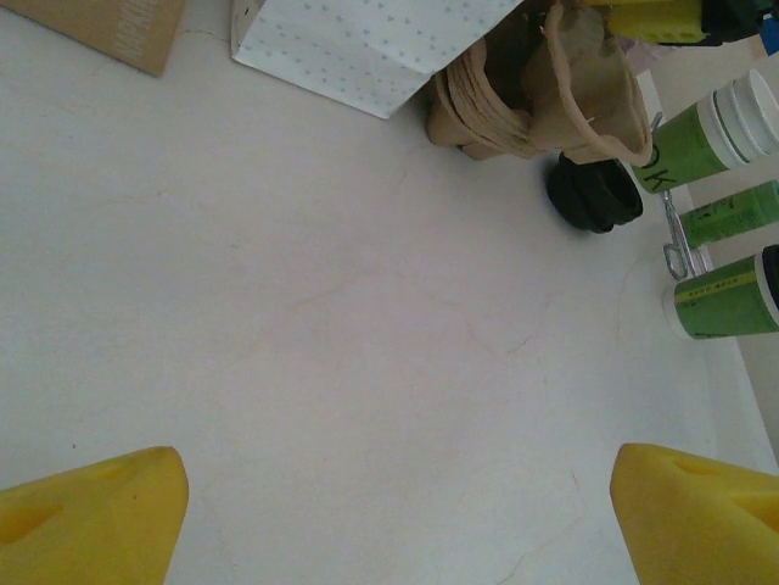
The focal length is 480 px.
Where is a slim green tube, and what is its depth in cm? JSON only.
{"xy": [747, 210], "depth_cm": 56.8}
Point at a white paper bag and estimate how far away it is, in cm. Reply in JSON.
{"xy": [363, 54], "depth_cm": 28.0}
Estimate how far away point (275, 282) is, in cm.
25.6
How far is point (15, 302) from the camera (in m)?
0.186
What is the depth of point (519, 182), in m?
0.426
